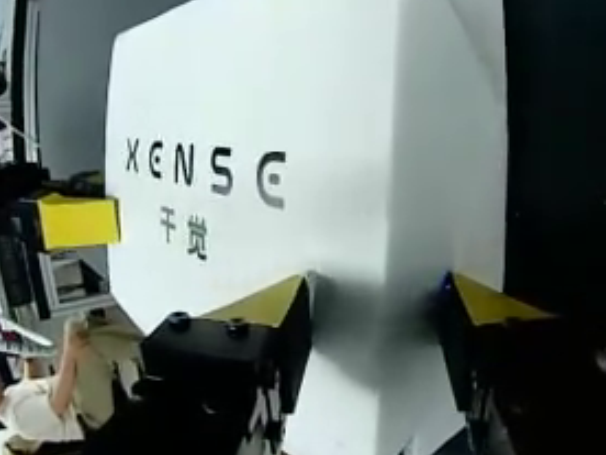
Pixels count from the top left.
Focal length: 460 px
Question: The spot at [106, 196] closer than 48 centimetres to the lens?
Answer: yes

Question: If I'm looking through this camera, how far away is the spot at [178, 73]? (Unit: cm)
Answer: 16.2

Question: What's the depth to the spot at [308, 154]? (Unit: cm)
Answer: 11.2

Question: Which is closer to the camera if you compare the spot at [99, 130] and the spot at [523, 102]?
Answer: spot at [523, 102]

Question: Does the spot at [582, 49] sit beyond the 6 centimetres mark from the camera?
Answer: yes

Question: Find the distance between the spot at [547, 319] and the camera. (Unit: cm)
Answer: 7.9

Question: Find the real distance, not the image one, between the spot at [106, 196] and the spot at [547, 319]. (Unit: cm)
Answer: 22.4

